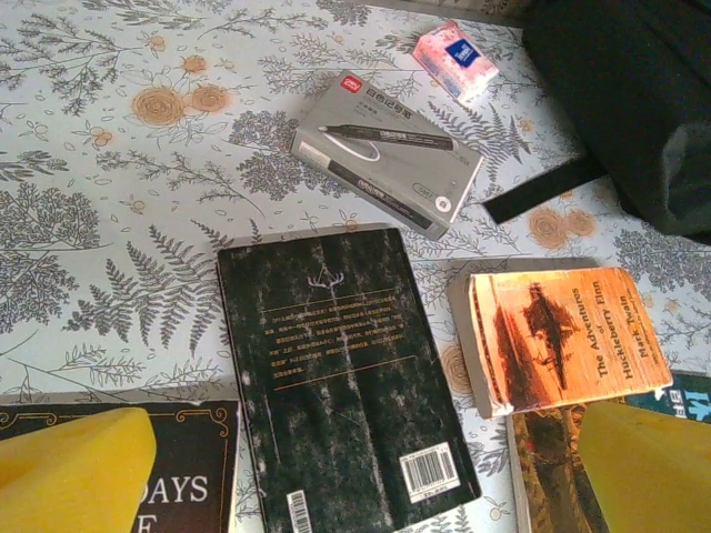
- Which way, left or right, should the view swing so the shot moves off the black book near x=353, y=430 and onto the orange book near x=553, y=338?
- Right.
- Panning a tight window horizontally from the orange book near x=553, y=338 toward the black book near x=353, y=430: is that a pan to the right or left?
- Left.
